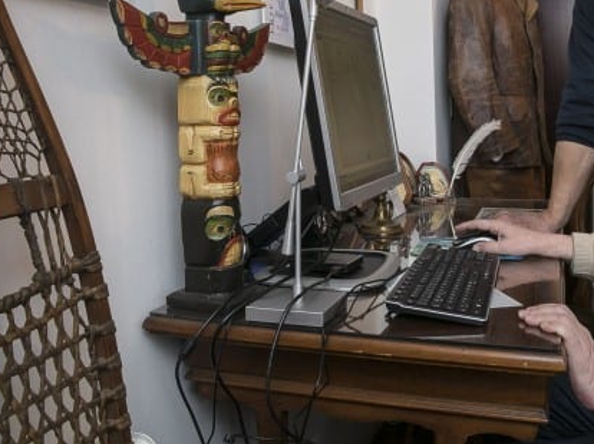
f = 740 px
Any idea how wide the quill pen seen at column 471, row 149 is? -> 35 mm
